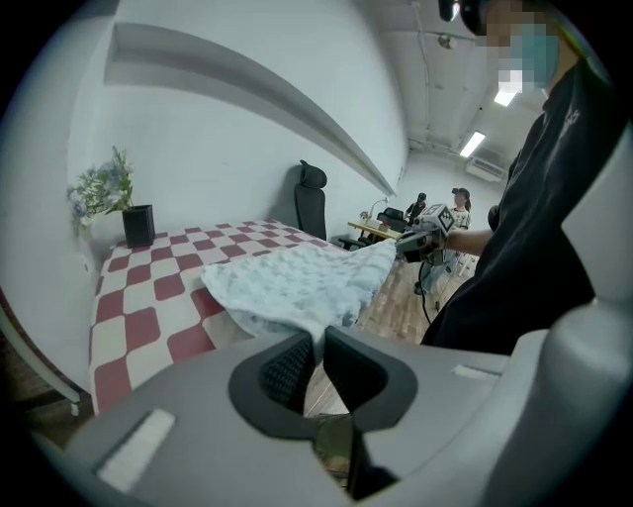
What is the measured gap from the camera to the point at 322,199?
1202 mm

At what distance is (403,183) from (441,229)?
4447 mm

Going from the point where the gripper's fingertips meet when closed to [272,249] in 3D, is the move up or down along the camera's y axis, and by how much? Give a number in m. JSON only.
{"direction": "up", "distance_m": 0.065}

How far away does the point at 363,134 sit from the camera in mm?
1175

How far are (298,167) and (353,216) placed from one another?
1.351 metres

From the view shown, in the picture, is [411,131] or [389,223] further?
[411,131]

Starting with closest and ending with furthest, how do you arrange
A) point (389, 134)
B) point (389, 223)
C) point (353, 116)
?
point (353, 116) < point (389, 134) < point (389, 223)

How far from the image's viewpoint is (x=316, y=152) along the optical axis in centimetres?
101.5

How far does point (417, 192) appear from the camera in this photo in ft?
11.519

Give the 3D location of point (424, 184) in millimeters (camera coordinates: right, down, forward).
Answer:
(3000, -1873, 3388)

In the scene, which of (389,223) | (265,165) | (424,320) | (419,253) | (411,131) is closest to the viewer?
(419,253)

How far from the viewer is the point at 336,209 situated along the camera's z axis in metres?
1.631

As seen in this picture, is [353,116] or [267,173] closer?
[267,173]

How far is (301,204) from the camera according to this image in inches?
34.24

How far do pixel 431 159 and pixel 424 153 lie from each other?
0.267 meters

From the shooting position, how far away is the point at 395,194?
3628 mm

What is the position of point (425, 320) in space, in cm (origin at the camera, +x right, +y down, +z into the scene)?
(123.5, 76.9, 137.7)

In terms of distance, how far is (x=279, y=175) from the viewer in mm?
857

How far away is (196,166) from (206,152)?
0.078 m

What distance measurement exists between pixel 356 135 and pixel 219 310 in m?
1.521

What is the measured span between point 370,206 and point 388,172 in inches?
27.51

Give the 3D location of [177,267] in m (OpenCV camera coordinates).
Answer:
(-0.349, 0.039, 0.294)

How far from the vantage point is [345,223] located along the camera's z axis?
198.2 centimetres

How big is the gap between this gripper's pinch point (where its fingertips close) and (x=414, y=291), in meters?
2.364

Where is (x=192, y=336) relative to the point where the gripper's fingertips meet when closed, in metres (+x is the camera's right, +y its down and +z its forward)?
(-0.198, 0.076, 0.062)

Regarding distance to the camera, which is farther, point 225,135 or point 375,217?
point 375,217

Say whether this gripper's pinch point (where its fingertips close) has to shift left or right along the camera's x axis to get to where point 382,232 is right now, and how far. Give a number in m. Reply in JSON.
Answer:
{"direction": "right", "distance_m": 0.682}
